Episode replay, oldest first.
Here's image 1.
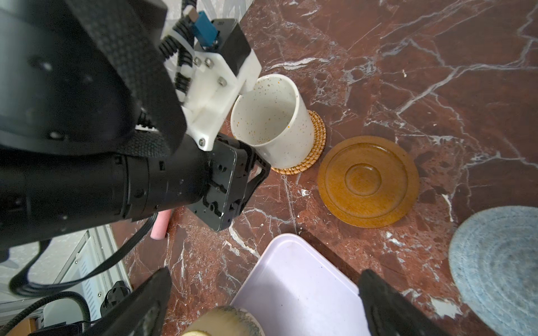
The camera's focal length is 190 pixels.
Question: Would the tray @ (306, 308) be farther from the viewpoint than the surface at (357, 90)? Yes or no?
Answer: no

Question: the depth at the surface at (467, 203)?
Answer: 193 millimetres

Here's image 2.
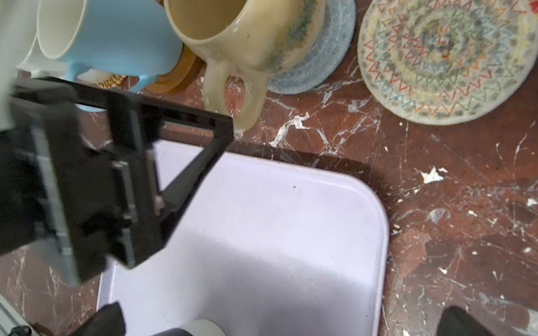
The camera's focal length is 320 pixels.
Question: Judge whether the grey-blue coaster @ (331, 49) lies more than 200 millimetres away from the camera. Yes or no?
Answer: yes

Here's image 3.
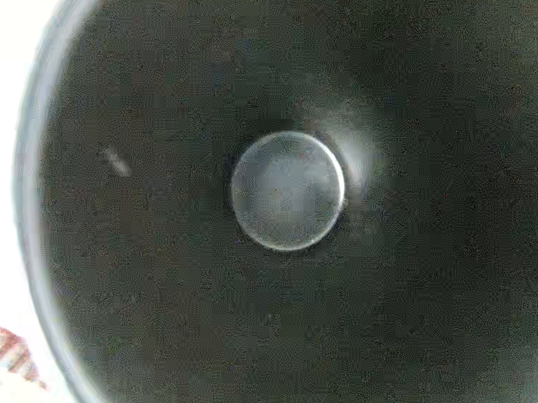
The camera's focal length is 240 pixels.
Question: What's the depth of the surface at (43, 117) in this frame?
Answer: 43 millimetres

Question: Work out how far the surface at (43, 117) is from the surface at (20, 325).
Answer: 158 millimetres

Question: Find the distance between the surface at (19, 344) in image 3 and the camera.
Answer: 139 millimetres

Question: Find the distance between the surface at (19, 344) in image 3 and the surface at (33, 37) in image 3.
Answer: 158 millimetres

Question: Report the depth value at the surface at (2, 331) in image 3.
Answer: 138 millimetres

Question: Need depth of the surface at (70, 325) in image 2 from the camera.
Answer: 448 millimetres

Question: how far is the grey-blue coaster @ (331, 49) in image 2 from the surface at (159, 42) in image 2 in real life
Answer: 165 millimetres

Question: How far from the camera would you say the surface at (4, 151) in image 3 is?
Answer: 133 millimetres

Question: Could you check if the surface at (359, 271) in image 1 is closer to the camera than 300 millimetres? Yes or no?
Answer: yes

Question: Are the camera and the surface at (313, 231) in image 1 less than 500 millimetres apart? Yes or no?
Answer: yes

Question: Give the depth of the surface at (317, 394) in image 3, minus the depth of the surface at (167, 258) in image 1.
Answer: -298 millimetres

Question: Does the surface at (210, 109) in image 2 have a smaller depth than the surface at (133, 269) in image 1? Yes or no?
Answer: yes

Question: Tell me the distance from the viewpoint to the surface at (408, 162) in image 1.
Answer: 217 millimetres

